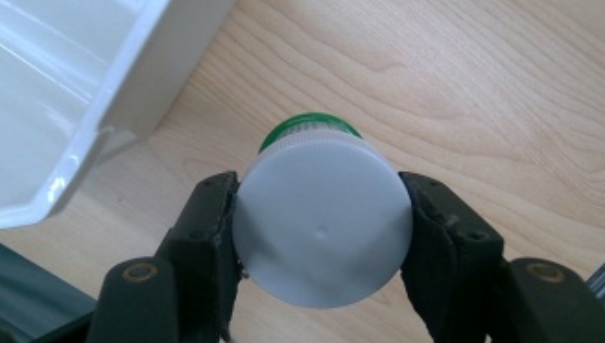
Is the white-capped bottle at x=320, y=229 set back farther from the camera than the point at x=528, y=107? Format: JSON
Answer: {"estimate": false}
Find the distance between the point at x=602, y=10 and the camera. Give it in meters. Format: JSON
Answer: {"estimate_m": 0.24}
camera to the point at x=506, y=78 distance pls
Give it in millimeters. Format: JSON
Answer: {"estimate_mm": 248}
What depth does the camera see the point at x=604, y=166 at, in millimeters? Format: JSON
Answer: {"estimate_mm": 263}
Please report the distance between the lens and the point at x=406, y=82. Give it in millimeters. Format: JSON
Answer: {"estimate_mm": 248}
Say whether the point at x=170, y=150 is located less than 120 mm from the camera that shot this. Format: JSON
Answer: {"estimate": false}
